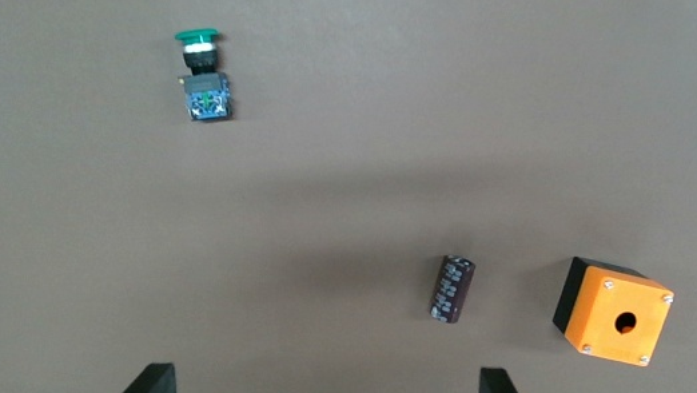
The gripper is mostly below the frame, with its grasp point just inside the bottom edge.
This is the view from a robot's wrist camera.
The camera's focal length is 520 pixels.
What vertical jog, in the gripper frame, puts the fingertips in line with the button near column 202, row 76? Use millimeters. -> 126 mm up
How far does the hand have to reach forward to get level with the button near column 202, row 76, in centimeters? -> about 30.9 cm
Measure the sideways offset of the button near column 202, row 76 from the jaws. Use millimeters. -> 131 mm to the left
